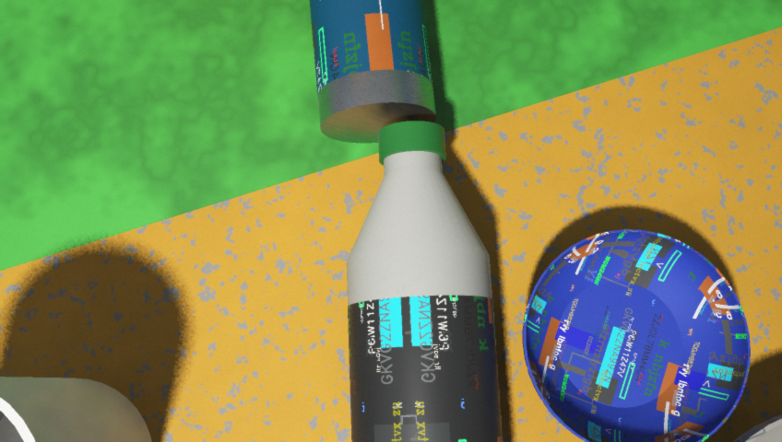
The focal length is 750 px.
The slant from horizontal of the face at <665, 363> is 0 degrees.
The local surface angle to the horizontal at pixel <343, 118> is 90 degrees.
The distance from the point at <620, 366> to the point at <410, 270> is 12cm.
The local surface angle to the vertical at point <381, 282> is 58 degrees.
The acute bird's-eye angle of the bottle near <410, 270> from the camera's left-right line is 88 degrees.
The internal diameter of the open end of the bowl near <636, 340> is 9cm.
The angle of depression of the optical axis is 78 degrees.
